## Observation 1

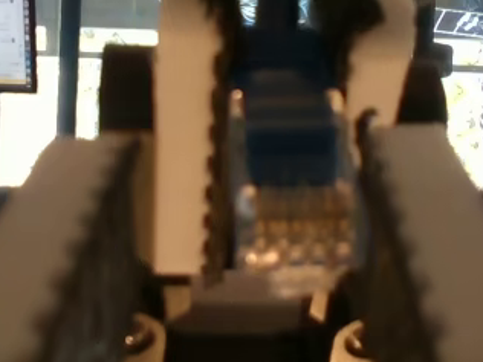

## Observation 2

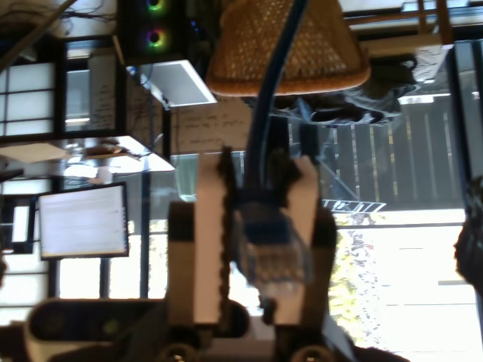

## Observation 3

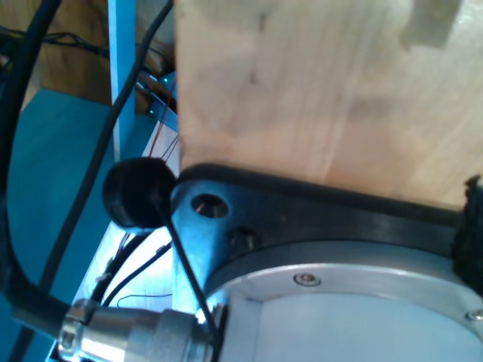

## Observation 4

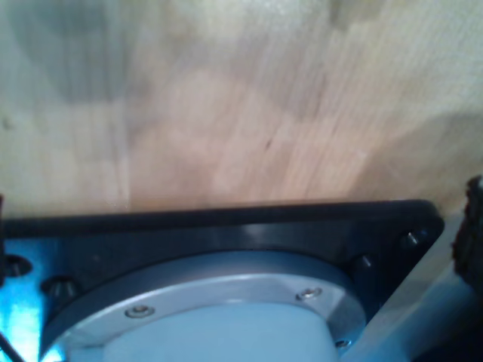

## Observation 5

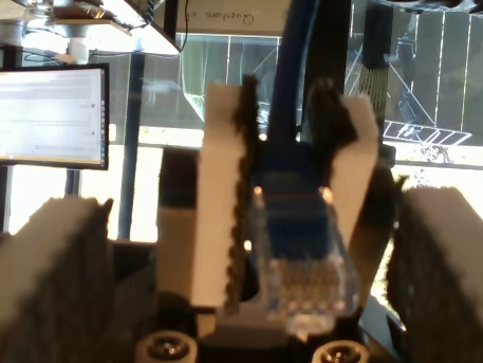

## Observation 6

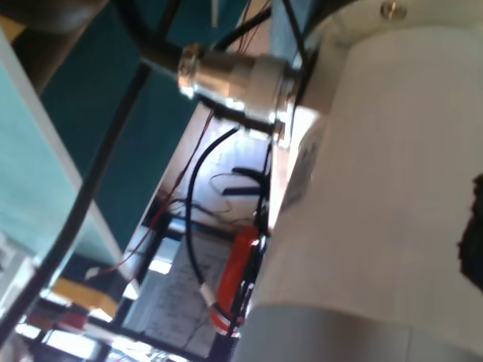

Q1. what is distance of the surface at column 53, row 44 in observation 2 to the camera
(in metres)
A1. about 2.43 meters

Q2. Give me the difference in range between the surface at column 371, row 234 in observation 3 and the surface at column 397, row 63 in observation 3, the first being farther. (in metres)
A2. about 0.03 meters

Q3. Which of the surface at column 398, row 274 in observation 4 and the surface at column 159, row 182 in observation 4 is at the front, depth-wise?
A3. the surface at column 159, row 182 in observation 4

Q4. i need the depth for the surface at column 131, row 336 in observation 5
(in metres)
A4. about 0.12 meters

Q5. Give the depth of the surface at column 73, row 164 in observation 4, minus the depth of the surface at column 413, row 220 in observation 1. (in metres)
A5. 0.03 meters

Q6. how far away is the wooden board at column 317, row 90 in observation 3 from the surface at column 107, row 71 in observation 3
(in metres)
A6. about 1.13 meters

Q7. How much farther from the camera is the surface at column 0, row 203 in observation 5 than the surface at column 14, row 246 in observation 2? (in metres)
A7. 0.39 meters

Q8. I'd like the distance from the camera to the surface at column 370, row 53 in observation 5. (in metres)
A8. about 2.62 meters

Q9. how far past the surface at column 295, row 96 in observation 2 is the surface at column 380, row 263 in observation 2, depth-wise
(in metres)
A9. about 0.77 meters

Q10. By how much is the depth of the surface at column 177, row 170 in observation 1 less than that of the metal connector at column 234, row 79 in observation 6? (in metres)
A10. 0.08 meters

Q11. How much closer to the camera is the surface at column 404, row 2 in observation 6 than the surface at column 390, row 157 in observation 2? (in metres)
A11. 2.53 meters

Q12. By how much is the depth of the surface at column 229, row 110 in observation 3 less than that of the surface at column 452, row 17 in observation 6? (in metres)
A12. 0.04 meters

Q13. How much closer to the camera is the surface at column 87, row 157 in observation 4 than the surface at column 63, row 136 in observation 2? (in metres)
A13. 1.53 meters

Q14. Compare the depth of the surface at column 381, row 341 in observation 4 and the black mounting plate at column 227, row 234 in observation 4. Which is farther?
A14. the surface at column 381, row 341 in observation 4

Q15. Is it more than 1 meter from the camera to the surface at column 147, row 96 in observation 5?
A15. yes

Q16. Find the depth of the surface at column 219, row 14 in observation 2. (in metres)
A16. about 1.70 meters

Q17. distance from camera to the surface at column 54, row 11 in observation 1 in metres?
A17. about 2.53 meters

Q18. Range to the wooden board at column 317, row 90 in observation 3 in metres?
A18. about 0.11 meters

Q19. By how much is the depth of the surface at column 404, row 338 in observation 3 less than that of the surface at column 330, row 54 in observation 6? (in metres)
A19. 0.05 meters

